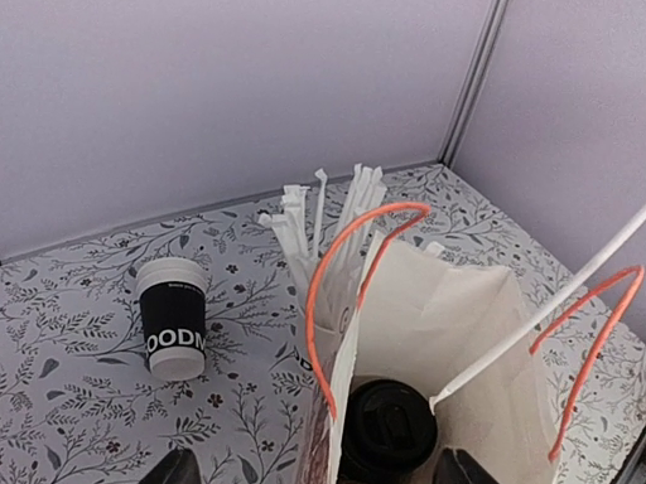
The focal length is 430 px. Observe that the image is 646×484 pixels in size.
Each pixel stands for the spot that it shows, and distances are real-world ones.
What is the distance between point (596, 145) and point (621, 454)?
0.568m

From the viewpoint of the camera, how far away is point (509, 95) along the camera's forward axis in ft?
2.817

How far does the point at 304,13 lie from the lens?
60.0 centimetres

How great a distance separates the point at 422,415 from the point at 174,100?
520mm

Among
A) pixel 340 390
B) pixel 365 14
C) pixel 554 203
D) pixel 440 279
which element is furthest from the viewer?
pixel 554 203

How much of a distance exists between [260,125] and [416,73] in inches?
13.83

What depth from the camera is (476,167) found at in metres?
0.987

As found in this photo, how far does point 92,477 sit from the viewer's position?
34.9cm

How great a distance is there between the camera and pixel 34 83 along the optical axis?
43.7 centimetres

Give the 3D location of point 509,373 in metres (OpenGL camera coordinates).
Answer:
(0.127, -0.089, -0.266)

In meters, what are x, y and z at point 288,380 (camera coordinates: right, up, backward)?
(-0.041, -0.164, -0.491)

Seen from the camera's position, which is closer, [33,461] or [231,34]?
[33,461]

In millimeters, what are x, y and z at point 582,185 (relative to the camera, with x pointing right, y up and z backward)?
(529, 118, -766)

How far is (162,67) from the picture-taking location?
53.3cm

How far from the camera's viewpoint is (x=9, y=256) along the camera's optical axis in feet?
1.802

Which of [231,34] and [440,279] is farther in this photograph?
[231,34]

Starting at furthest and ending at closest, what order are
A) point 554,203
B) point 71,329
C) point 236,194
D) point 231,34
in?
point 554,203 > point 236,194 > point 231,34 > point 71,329

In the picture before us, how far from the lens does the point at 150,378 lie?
17.81 inches

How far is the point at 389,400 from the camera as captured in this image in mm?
352

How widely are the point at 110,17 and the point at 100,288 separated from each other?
1.183 ft

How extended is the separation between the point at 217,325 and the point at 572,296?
24.76 inches

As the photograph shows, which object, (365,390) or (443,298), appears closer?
(443,298)

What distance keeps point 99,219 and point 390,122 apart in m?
0.589
